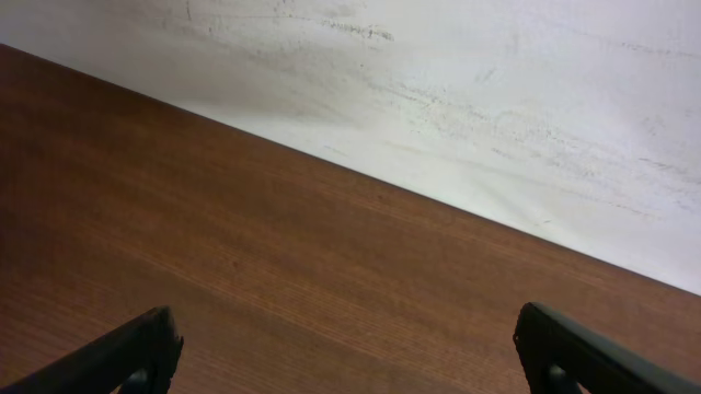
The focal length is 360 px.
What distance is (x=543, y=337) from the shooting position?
83 millimetres

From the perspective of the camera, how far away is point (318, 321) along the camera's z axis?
299 mm

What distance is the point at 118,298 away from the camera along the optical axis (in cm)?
29.7

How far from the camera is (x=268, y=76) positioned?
261mm

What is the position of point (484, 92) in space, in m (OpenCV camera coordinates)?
(0.075, -0.060, 0.201)

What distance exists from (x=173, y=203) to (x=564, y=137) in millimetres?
317

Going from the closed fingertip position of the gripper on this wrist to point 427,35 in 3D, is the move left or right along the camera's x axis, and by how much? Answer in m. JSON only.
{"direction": "right", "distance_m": 0.040}

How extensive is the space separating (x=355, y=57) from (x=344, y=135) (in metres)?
0.09

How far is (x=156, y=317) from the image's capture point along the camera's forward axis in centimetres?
8.5

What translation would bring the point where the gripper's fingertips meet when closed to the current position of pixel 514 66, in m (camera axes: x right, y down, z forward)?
(0.083, -0.100, 0.083)

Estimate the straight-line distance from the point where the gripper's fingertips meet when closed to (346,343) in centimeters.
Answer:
21.7

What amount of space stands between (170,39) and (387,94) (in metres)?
0.17

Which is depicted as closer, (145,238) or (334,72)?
(334,72)

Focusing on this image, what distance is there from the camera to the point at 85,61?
1.148 ft

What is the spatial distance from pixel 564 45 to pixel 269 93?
20.3 cm

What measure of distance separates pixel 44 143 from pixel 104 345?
37.9 cm

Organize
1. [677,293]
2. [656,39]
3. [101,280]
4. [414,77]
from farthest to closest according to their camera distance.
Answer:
1. [677,293]
2. [101,280]
3. [414,77]
4. [656,39]

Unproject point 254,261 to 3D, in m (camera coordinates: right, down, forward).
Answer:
(-0.086, 0.056, 0.314)

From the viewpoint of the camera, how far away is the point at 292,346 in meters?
0.29

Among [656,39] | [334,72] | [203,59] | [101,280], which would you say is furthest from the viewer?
[101,280]

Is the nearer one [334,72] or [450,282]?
[334,72]

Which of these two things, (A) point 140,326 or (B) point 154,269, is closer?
(A) point 140,326

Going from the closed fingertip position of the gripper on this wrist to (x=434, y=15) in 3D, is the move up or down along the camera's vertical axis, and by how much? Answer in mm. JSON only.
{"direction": "up", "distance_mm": 121}

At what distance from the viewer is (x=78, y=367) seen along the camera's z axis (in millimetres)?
63

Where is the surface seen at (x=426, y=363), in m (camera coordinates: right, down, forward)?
(0.062, 0.137, 0.292)

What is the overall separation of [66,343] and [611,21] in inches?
16.09

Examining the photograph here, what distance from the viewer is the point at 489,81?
0.19 m
